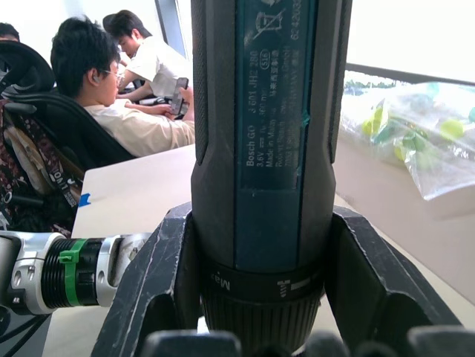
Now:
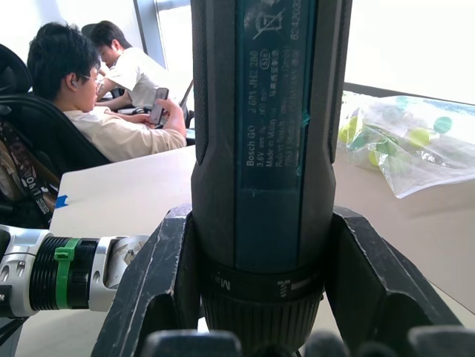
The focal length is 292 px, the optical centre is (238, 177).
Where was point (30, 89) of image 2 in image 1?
[54, 86]
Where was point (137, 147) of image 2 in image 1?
[157, 140]
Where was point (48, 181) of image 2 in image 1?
[75, 174]
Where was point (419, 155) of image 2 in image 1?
[451, 151]
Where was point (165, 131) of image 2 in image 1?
[184, 123]
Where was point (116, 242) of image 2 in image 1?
moved
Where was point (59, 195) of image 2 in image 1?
[82, 193]
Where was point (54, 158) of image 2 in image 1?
[79, 153]
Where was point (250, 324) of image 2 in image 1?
on the gripper
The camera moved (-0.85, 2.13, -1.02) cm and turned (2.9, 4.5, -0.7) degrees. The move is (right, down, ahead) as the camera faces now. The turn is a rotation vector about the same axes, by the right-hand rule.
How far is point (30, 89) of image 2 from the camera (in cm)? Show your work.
Match in image 1: (54, 86)
Lens distortion: small
Corrected for the turn = (54, 86) rotated by (-2.9, -4.5, 0.7) degrees = (24, 95)
Disparity in x = 24 - 30 = -6 px, too small to triangulate
Depth ≈ 90.6 cm
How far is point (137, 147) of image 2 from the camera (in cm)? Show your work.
Match in image 1: (157, 140)
Lens distortion: small
Corrected for the turn = (157, 140) rotated by (-2.9, -4.5, 0.7) degrees = (133, 153)
Disparity in y = 153 - 147 = 6 px, too small to triangulate
Depth ≈ 95.6 cm
